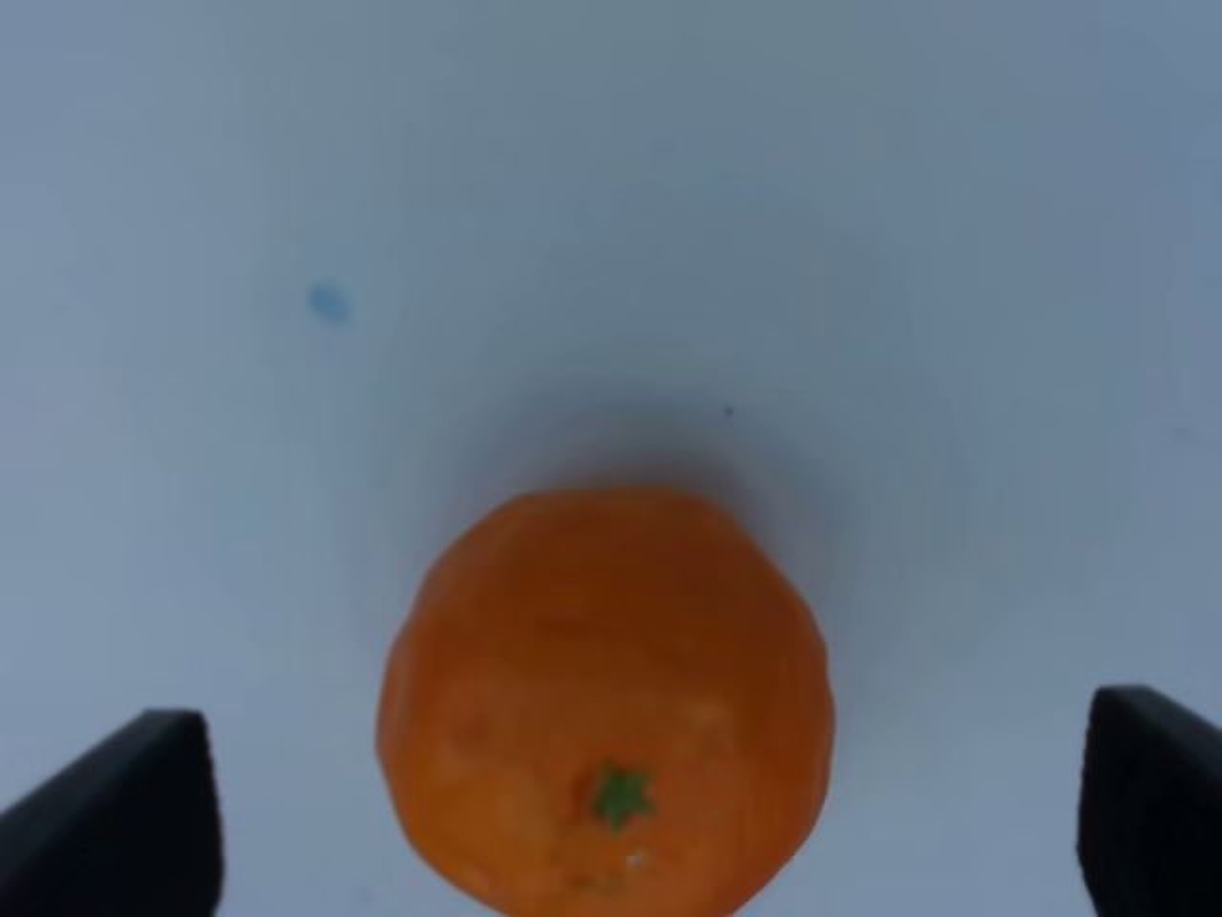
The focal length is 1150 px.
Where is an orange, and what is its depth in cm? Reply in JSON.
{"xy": [604, 717], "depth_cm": 16.0}
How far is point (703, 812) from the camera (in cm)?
16.3
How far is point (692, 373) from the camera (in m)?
0.20
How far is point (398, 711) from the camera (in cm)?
17.8
